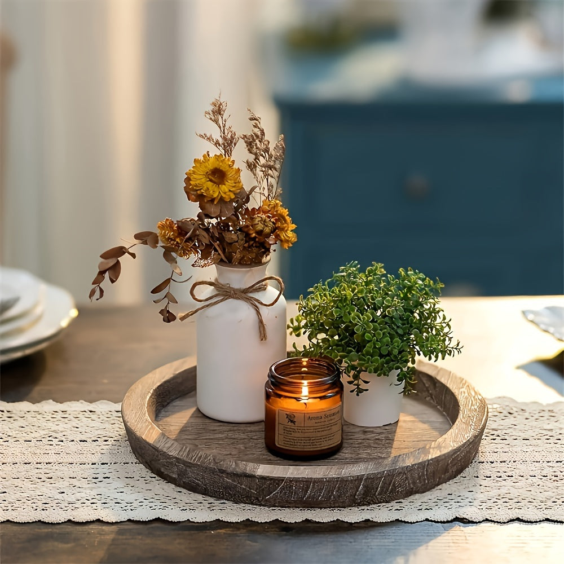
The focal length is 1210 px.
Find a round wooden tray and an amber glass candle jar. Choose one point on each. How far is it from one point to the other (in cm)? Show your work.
Round wooden tray: pixel (304, 484), depth ≈ 97.3 cm
Amber glass candle jar: pixel (304, 408), depth ≈ 100.9 cm
Difference in the image plane ≈ 5.7 cm
Depth difference = 100.9 - 97.3 = 3.6 cm
Straight-line distance = √(difference in the image plane² + depth difference²) = √(5.7² + 3.6²) = 6.7 cm
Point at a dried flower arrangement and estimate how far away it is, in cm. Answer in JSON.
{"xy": [217, 211], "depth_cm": 102.4}
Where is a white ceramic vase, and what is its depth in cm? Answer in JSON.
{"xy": [238, 348], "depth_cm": 108.0}
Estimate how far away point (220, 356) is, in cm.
108.5
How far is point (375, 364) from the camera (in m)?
1.04
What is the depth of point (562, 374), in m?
1.26
